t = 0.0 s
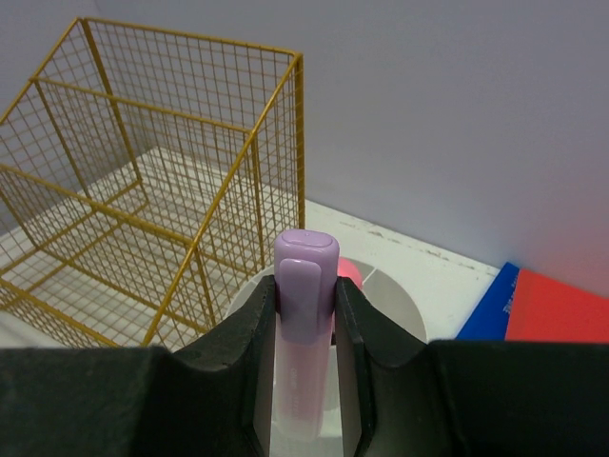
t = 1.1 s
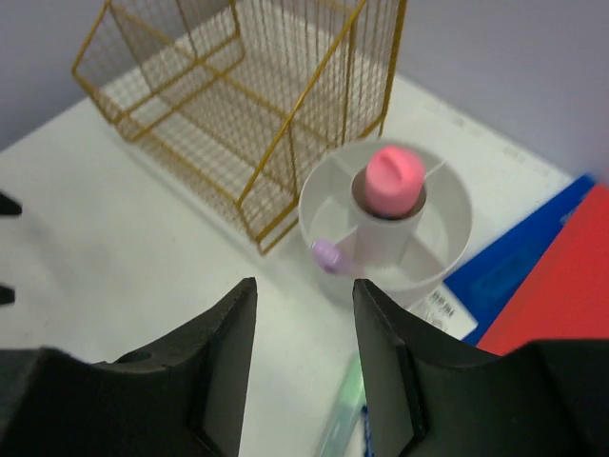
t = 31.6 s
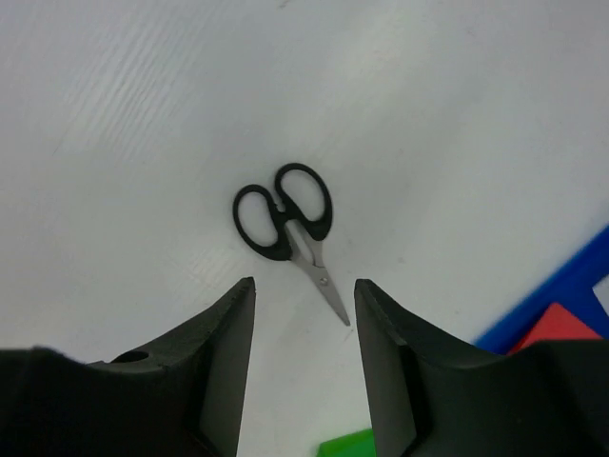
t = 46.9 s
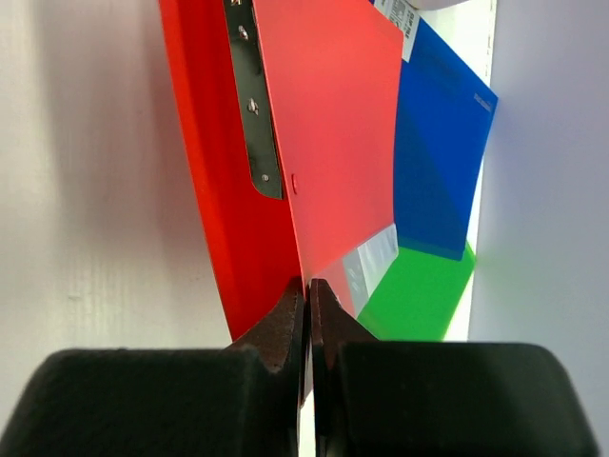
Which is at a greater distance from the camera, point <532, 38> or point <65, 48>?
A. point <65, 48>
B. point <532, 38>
B. point <532, 38>

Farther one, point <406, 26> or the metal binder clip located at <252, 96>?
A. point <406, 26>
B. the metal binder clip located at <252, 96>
A. point <406, 26>

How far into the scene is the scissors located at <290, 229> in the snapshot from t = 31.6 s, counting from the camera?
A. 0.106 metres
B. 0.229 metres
B. 0.229 metres

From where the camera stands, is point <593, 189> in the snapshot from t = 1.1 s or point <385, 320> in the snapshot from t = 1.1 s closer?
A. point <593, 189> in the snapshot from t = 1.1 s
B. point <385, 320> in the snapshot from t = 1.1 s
B. point <385, 320> in the snapshot from t = 1.1 s

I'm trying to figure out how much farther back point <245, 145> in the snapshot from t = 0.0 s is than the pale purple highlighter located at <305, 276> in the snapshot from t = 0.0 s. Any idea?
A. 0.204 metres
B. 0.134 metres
B. 0.134 metres

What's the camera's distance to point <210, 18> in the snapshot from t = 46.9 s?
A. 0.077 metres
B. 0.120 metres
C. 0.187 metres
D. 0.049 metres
B. 0.120 metres

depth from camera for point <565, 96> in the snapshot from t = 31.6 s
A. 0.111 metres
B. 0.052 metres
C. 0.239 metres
C. 0.239 metres

